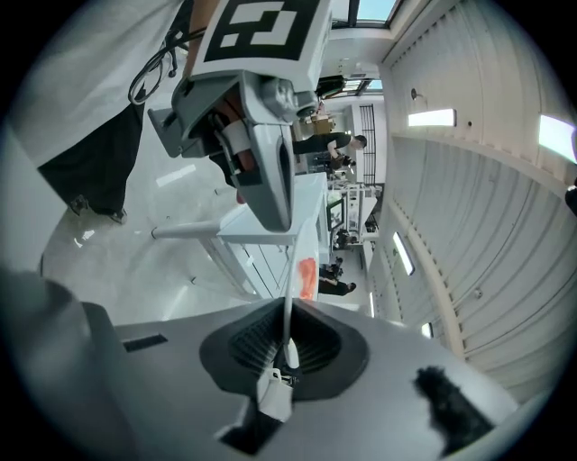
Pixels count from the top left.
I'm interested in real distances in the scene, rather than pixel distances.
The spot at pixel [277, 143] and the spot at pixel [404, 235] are three hundred fifty-seven centimetres apart.
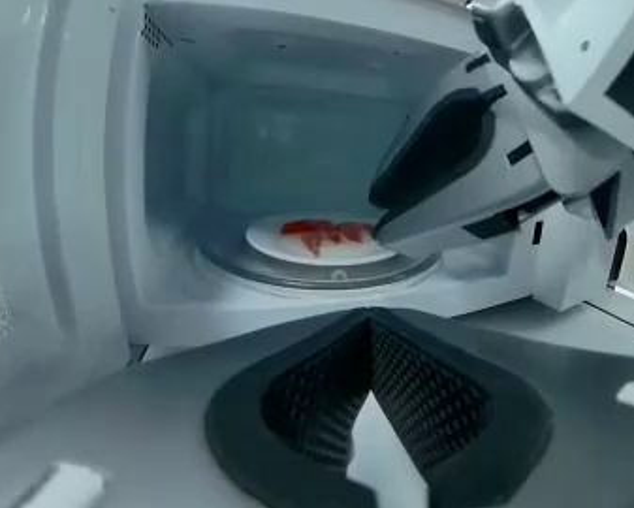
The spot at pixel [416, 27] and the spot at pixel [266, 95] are twenty-six centimetres apart.
